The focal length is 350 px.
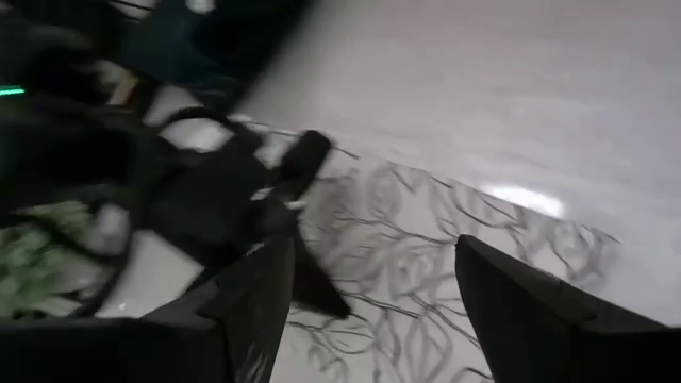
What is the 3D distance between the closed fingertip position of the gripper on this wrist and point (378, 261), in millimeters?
159

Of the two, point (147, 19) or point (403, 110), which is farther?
point (147, 19)

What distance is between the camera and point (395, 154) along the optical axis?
31.5 centimetres

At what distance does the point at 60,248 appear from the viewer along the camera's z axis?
0.420 meters

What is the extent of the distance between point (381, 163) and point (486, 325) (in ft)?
0.774

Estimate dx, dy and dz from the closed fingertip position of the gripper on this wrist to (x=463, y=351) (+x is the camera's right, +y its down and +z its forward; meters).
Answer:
(0.061, 0.076, 0.095)

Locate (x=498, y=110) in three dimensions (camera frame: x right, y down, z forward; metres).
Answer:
(0.126, -0.068, 0.280)

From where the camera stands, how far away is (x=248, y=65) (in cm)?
44.5

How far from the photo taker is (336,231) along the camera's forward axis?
0.977 feet

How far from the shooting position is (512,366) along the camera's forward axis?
7.7 centimetres

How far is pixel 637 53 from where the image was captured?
0.242 m

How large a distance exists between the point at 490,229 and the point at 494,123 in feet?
0.297

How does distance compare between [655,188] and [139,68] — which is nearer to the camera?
[655,188]

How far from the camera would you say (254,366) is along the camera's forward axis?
7.4cm

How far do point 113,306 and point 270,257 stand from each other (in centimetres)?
48.4

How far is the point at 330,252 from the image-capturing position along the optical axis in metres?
0.292

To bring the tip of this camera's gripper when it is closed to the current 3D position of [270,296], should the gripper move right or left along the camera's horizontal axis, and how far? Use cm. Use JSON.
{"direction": "left", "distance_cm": 2.8}

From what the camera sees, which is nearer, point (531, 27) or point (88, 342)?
point (88, 342)

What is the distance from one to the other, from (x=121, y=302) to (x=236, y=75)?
13.03 inches

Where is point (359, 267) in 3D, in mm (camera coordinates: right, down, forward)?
(12, 58, 270)

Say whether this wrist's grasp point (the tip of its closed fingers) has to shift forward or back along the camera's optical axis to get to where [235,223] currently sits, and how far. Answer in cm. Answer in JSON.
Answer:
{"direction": "forward", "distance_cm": 9.1}

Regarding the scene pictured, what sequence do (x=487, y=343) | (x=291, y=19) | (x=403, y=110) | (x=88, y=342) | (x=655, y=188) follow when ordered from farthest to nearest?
(x=291, y=19) > (x=403, y=110) > (x=655, y=188) > (x=487, y=343) > (x=88, y=342)

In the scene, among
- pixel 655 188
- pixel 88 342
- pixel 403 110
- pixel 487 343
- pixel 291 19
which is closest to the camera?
pixel 88 342

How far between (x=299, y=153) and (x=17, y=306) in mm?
442

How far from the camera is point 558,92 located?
26.0 centimetres

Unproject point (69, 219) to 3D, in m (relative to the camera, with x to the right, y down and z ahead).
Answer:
(-0.352, 0.034, 0.435)

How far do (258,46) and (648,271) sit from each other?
44.9cm
